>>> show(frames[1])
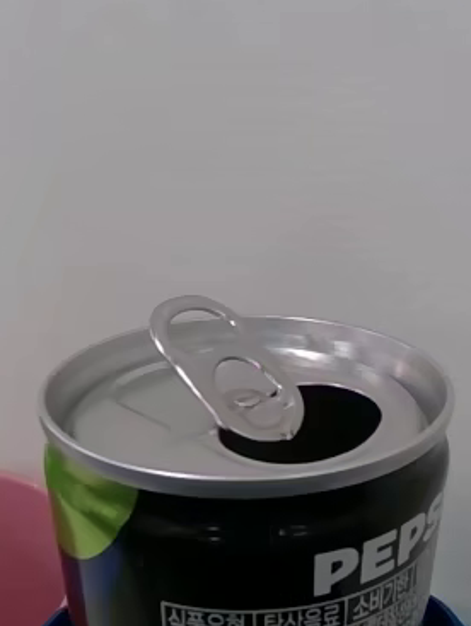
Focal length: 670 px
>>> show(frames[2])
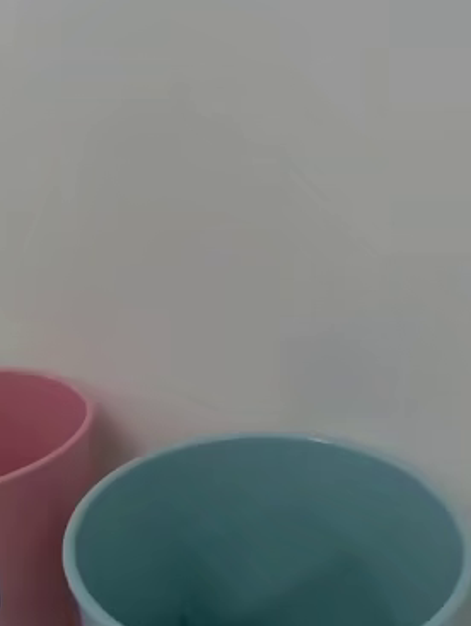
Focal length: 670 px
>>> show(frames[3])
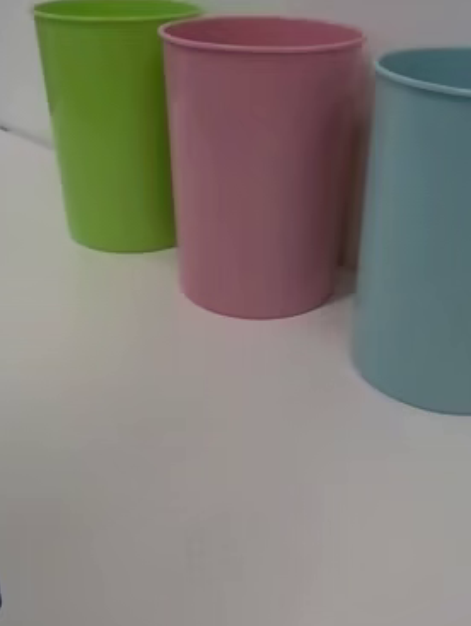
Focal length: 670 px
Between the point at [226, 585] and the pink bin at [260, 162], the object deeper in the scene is the pink bin at [260, 162].
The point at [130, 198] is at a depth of 26.7 inches.
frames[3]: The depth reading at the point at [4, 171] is 36.7 inches.
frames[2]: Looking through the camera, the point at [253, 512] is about 13.7 inches away.
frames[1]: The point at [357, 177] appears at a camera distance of 7.5 inches.
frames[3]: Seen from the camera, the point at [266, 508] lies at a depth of 15.6 inches.
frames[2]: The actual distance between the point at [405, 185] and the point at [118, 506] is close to 7.7 inches.
